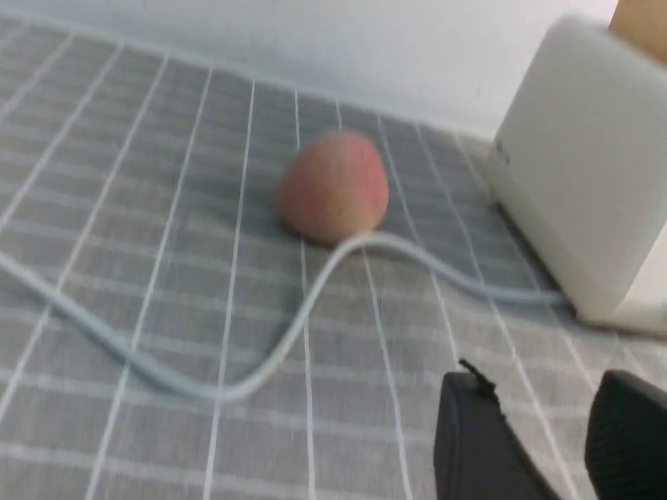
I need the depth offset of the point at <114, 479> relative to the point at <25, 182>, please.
-6.3 in
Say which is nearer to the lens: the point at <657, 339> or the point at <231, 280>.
the point at <231, 280>
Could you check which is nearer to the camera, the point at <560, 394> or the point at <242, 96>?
the point at <560, 394>
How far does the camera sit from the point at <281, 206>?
18.2 in
